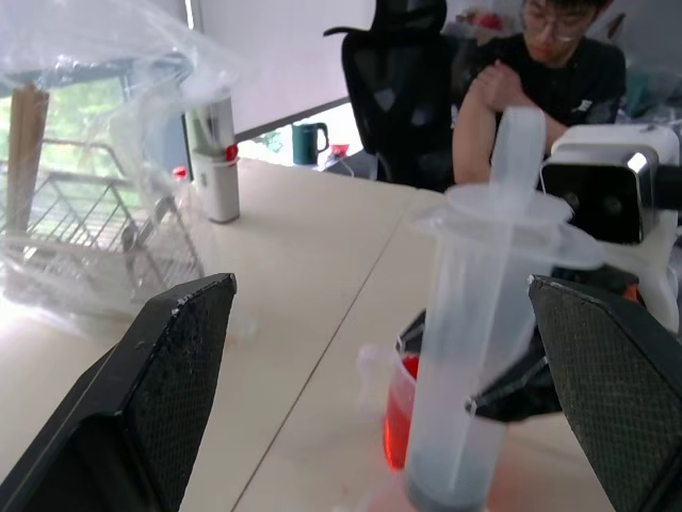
What's the depth to the spot at (480, 286) in millimetres? Answer in a sentence. That's 160 millimetres.
Is it the case that the spot at (335, 362) is closer to the camera than the spot at (139, 81)? (Y/N) N
Q: distance between the spot at (475, 60) and the spot at (480, 286) in millimetres? Answer in a sentence. That's roughly 1033 millimetres.
